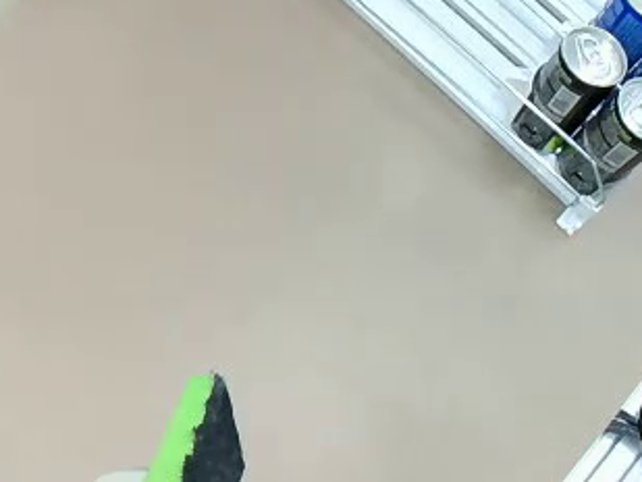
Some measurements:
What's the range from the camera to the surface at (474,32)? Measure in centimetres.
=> 63.8 centimetres
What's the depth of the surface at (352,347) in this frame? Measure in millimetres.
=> 551 millimetres
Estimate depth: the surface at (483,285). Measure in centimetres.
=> 57.7 centimetres
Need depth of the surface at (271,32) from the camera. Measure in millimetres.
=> 619 millimetres
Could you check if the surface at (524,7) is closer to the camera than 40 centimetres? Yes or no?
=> no
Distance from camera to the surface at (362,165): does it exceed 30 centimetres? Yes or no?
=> yes
